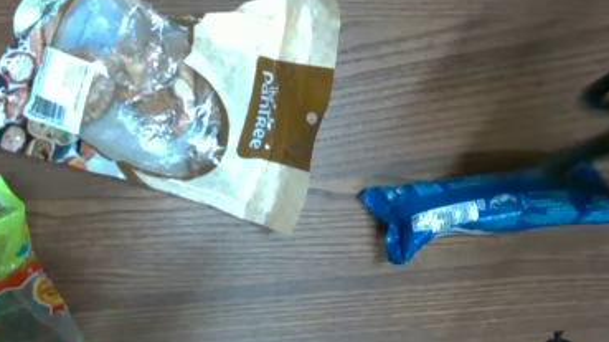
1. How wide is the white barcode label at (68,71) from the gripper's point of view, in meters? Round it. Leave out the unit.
0.03
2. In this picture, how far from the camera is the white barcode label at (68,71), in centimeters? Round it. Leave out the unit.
34
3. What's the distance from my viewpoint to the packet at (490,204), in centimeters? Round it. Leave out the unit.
37
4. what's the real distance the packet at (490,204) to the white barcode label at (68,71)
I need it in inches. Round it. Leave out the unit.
12
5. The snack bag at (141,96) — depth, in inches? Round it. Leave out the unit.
14
